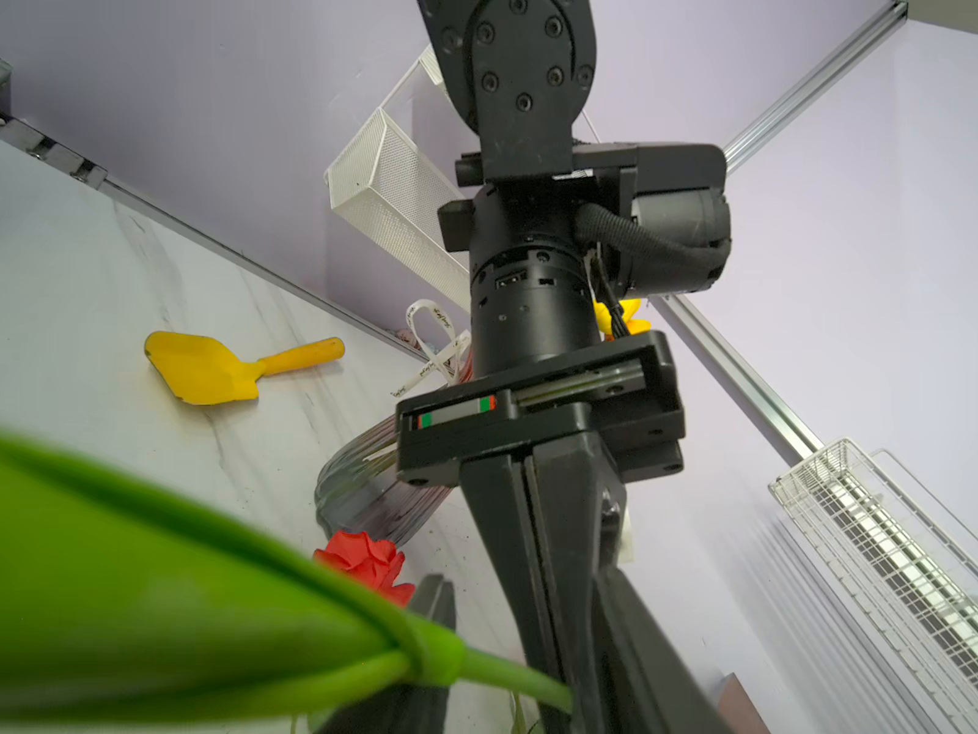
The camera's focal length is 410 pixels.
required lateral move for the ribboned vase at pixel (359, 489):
left
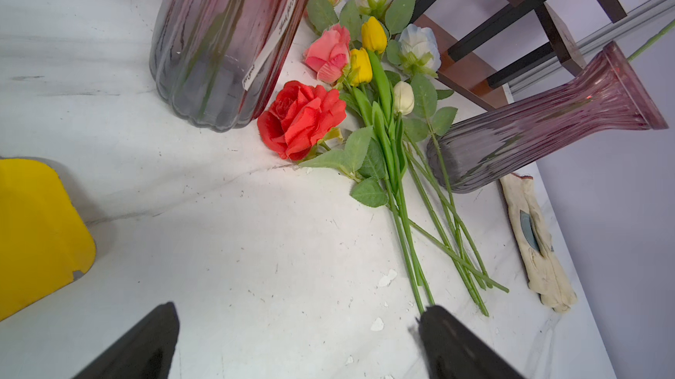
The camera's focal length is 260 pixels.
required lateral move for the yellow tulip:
right
